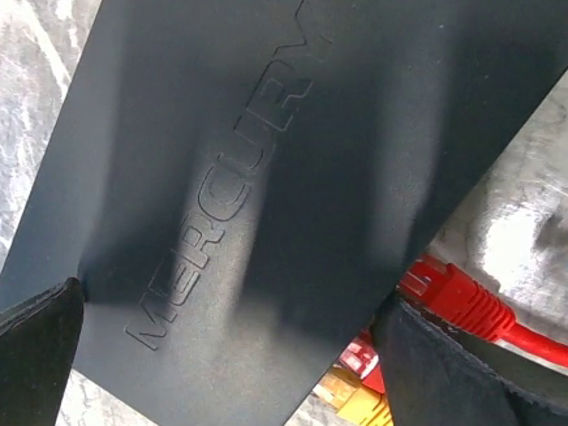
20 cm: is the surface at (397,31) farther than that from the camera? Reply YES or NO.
NO.
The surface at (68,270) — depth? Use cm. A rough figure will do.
15 cm.
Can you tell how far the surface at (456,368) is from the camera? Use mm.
91 mm.
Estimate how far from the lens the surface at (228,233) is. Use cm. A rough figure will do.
13 cm.
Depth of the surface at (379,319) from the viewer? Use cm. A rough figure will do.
14 cm.
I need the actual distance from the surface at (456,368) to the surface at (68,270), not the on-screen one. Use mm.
109 mm.
